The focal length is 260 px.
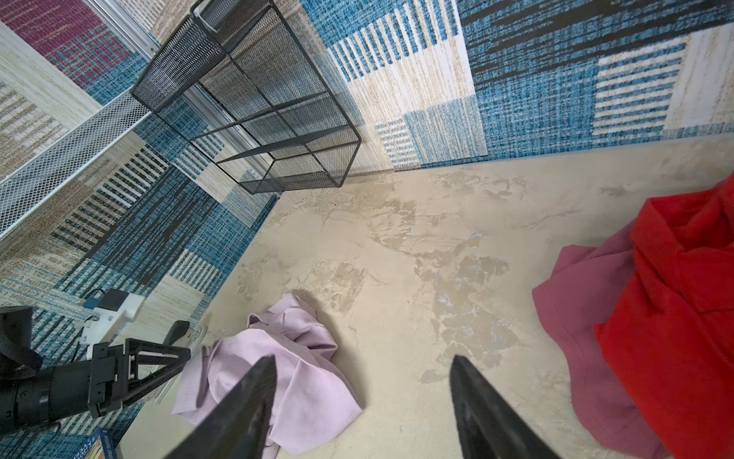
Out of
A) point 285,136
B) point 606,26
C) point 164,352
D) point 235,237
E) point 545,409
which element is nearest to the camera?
point 545,409

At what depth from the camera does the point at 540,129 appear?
0.40m

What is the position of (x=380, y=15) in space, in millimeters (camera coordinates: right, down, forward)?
(25, -282, 370)

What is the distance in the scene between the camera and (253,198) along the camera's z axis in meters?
0.81

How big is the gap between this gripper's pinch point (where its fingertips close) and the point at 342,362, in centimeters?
30.9

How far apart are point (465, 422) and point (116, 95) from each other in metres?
0.81

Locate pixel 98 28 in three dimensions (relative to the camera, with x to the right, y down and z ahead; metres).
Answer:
(-0.549, -0.383, 0.535)

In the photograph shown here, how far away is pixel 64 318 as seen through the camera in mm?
511

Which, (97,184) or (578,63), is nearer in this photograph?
(578,63)

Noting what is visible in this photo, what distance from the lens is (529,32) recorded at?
1.044 feet

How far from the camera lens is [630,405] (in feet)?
0.65

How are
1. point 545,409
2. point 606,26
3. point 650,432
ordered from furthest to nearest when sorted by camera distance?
point 606,26
point 545,409
point 650,432

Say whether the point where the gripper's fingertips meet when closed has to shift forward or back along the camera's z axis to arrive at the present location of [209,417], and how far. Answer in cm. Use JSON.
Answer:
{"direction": "back", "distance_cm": 2.9}

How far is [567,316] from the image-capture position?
0.24m

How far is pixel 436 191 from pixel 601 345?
1.023ft

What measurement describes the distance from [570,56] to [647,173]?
16.0 centimetres

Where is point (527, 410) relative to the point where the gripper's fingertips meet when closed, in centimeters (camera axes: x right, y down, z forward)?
(15.7, 11.3, 15.1)

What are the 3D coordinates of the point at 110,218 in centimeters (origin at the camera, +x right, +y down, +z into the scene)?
(-54.6, -1.6, 55.7)

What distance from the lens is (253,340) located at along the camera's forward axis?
0.40 m

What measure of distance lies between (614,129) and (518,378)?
13.56 inches

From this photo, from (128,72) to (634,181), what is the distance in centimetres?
93.1

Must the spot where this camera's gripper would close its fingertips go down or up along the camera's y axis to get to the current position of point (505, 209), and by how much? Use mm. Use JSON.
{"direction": "up", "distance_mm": 74}

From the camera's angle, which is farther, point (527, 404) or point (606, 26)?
point (606, 26)

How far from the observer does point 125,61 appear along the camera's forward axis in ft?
1.87

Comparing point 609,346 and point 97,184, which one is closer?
point 609,346

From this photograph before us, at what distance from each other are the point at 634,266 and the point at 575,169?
18.6cm

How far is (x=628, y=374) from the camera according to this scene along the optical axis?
0.18 metres
